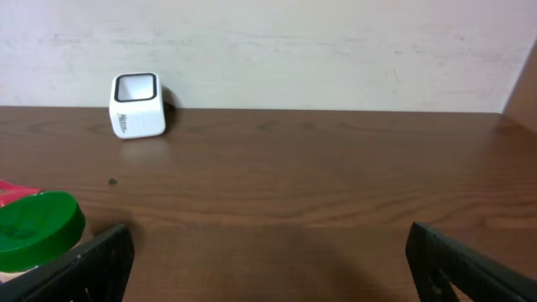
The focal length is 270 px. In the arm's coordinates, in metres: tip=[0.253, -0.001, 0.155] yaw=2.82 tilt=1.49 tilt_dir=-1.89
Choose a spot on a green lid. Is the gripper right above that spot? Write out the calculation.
Green lid: pixel (42, 219)
Spot straight below the gripper: below the picture
Error right in the picture ~ -0.176 m
Error up in the picture ~ 0.088 m
Picture right, in the arm's axes = (cos(yaw), sin(yaw)) = (cos(2.82), sin(2.82)) = (-0.949, 0.316)
Picture up, in the arm's axes = (-sin(yaw), cos(yaw)) = (-0.316, -0.949)
Move = error right * picture right + error up * picture up = -0.176 * (-0.949, 0.316) + 0.088 * (-0.316, -0.949) = (0.139, -0.139) m
Goal = tip + move = (0.253, -0.001) + (0.139, -0.139) = (0.392, -0.140) m
Distance to move = sqrt(0.139**2 + (-0.139)**2) = 0.197 m
Lined up (within 0.02 m)? 0.197 >= 0.02, so no
